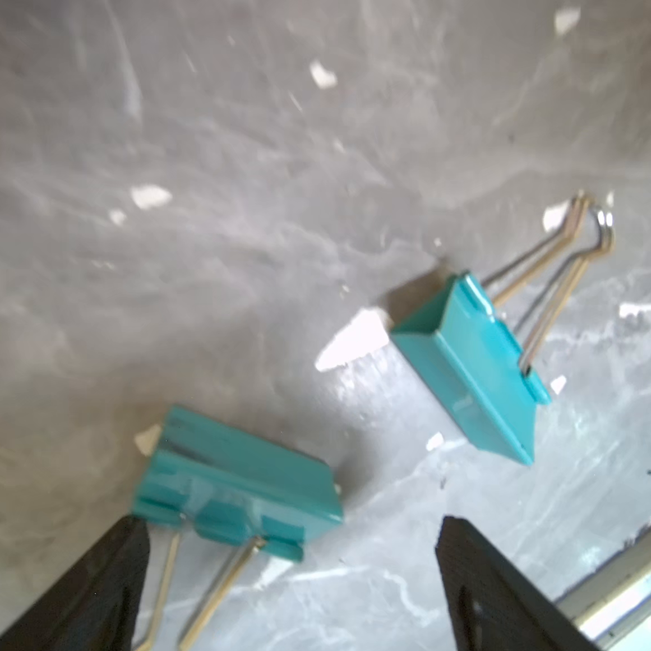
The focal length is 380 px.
the blue binder clip at pixel (x=461, y=349) alignment move from the tool axis: right 4.7 centimeters, up 3.7 centimeters
approach-axis distance from the fingertips to the blue binder clip at pixel (x=461, y=349): 2.5 centimeters
